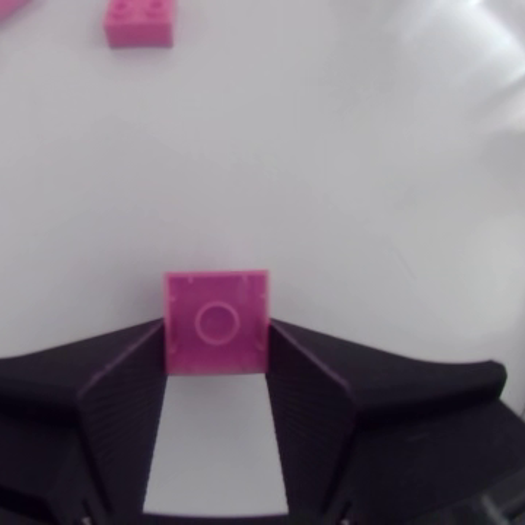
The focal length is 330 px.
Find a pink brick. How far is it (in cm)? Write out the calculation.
Location: (216, 299)
Opposite edges: (165, 323), (267, 323)
Size in the image = 267 - 165 = 102 px
Actual size ≈ 3.1 cm
Distance from the camera = focal length * actual size / size in the image = 330 * 3.1 / 102 = 10.0 cm
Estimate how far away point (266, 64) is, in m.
0.14
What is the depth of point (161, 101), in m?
0.13
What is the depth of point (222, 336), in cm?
9.5
